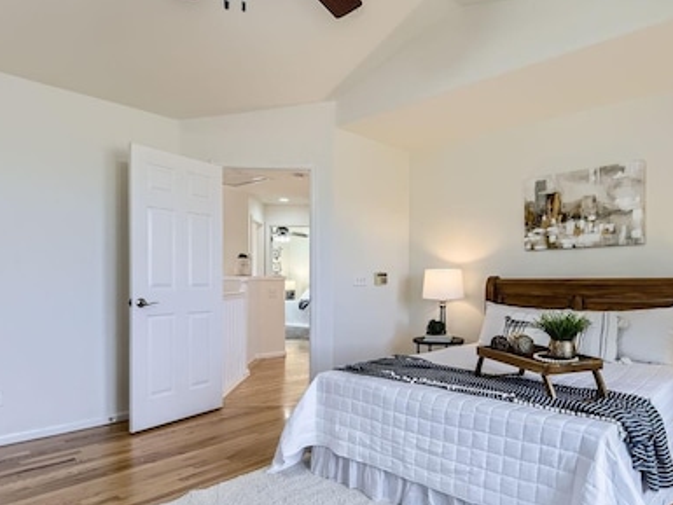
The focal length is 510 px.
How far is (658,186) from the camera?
3427 millimetres

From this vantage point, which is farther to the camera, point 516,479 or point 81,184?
point 81,184

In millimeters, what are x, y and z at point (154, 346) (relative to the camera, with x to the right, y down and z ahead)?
(-1336, 716, 3991)

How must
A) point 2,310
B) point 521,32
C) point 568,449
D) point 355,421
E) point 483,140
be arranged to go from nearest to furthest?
point 568,449, point 355,421, point 521,32, point 2,310, point 483,140

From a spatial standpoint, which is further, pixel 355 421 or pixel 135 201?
pixel 135 201

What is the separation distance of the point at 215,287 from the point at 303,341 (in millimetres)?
4676

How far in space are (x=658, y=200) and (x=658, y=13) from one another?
1.40 m

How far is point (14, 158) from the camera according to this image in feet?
12.5

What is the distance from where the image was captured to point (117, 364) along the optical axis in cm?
427

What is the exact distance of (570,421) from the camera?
1.85 meters

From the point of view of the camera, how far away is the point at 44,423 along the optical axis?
3.87 metres

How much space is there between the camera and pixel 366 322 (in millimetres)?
4694

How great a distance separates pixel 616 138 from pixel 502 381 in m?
2.28

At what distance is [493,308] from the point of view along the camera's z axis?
12.9 ft

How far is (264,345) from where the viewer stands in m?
7.29

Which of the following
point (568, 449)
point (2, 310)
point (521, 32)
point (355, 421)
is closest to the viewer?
point (568, 449)

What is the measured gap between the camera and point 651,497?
195 centimetres

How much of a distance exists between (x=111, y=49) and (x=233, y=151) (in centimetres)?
122

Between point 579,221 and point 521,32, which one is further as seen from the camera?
point 579,221

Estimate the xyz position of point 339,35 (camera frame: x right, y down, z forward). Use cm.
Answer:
(5, -149, 361)

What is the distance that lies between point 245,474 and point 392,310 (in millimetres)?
2412

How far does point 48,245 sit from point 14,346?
2.40ft

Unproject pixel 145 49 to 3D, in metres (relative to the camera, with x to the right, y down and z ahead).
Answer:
(-1.25, -1.35, 3.65)
